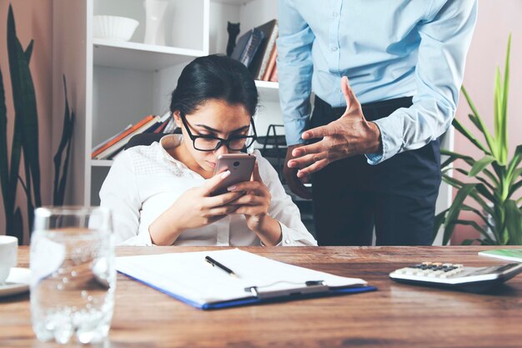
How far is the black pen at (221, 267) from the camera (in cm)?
88.7
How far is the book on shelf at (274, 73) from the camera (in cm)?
264.5
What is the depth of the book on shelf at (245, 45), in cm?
261.5
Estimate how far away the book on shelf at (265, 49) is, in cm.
261.9
